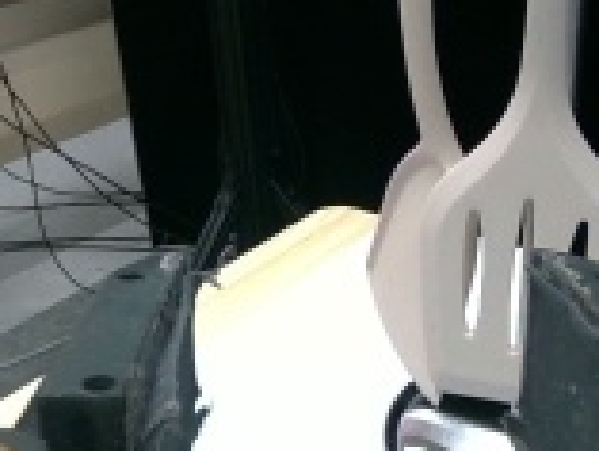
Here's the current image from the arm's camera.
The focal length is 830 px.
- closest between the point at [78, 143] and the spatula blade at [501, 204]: The spatula blade at [501, 204].
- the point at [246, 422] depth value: 0.5 m.
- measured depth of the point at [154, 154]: 1.6 m.
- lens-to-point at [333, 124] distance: 1.5 m.
